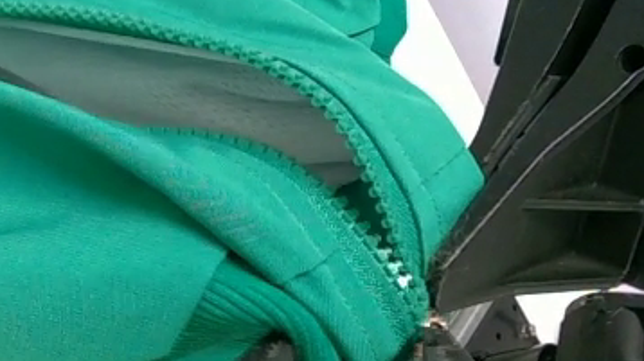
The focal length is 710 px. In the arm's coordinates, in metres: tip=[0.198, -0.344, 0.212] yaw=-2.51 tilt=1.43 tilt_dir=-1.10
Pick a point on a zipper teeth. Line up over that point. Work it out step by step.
Zipper teeth: pixel (65, 15)
Going straight down, the gripper lands at: (360, 342)
Gap right in the image ~ -0.067 m
Gap up in the image ~ 0.058 m
Image right, in the arm's axes = (cos(yaw), sin(yaw)) = (cos(-2.51), sin(-2.51)) = (-0.807, -0.590)
Image up, in the arm's axes = (-sin(yaw), cos(yaw)) = (0.590, -0.807)
Move = gap right * image right + gap up * image up = -0.067 * (-0.807, -0.590) + 0.058 * (0.590, -0.807) = (0.088, -0.007) m
Goal = tip + move = (0.198, -0.344) + (0.088, -0.007) = (0.286, -0.351) m
Length of the move = sqrt(0.088**2 + (-0.007)**2) = 0.088 m
Lined up before the move (within 0.02 m)? 0.088 >= 0.02, so no
